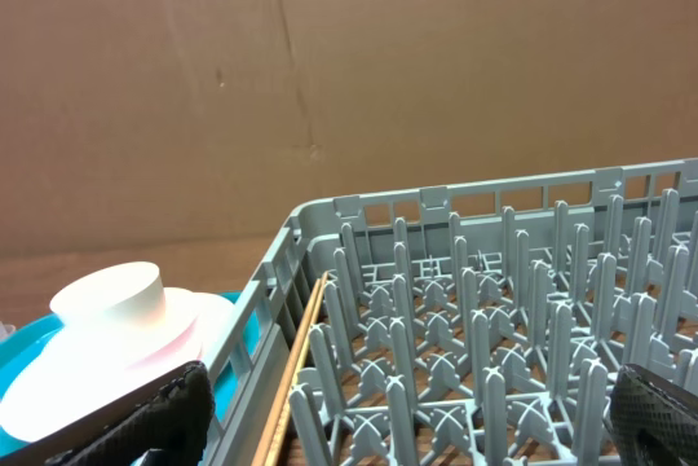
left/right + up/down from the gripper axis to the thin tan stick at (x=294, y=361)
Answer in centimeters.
9.5 cm to the left and 16.5 cm down

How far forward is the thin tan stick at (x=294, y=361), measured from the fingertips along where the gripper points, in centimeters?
19.1 cm

